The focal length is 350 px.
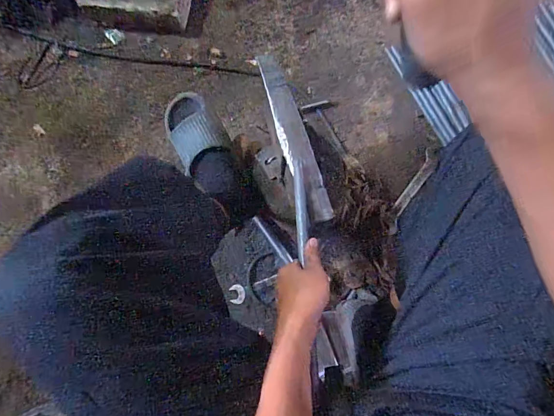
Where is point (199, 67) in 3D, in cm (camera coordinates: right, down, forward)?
(-21.7, -39.5, 99.1)

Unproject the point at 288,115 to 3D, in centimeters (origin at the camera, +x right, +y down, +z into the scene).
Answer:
(1.9, -15.0, 56.9)

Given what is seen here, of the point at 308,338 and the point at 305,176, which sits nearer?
the point at 308,338

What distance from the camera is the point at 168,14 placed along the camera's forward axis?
95.4 cm

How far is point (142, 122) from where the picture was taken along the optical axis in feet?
3.131

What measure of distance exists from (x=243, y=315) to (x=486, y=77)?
1008mm

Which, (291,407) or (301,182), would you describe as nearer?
(291,407)

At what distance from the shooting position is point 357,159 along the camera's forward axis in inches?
35.48

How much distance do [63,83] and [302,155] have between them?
0.800 m

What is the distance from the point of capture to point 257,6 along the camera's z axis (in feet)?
3.260

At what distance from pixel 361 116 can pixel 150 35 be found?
624 millimetres

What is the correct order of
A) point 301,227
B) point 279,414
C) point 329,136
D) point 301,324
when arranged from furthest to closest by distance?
point 329,136
point 301,227
point 301,324
point 279,414

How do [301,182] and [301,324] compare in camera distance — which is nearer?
[301,324]

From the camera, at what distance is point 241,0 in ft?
3.263

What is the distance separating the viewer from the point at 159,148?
36.59 inches

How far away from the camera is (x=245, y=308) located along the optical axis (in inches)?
33.26

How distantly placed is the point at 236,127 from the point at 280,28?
31.5 centimetres

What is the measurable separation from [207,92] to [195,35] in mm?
166

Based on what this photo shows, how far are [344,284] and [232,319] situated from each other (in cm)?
27.9

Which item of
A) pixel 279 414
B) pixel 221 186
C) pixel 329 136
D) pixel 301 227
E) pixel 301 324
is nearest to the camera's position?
pixel 279 414

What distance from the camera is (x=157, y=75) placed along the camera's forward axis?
38.70 inches

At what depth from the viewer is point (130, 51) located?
99.7cm

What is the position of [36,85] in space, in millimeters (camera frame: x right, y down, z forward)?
(-652, -331, 971)
